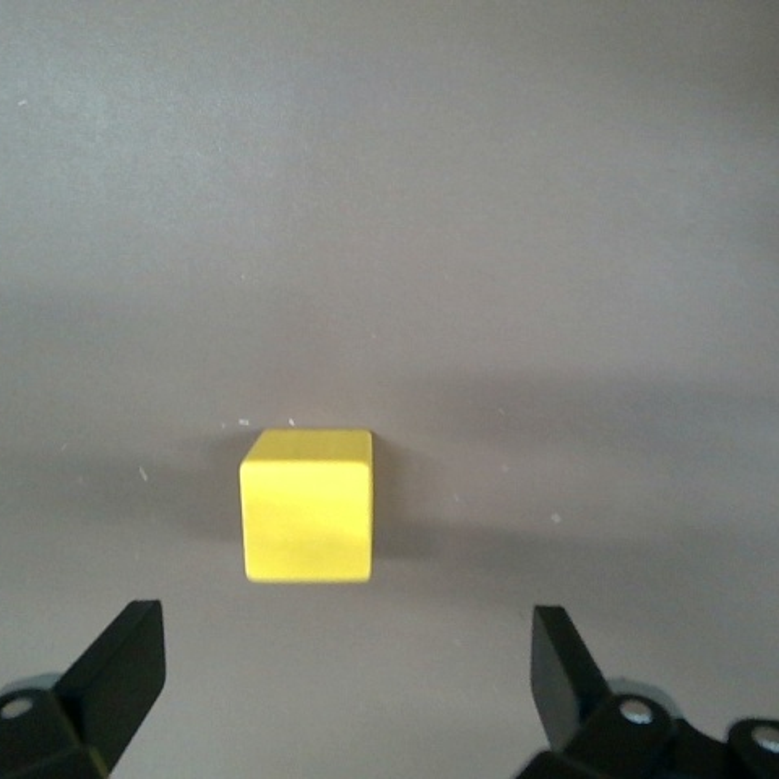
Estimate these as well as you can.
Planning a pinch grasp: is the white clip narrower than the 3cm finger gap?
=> I can't answer that: there isn't a white clip in the photo.
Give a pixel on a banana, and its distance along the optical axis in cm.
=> I don't see any banana in this image.
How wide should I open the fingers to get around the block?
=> Close to 5.1cm.
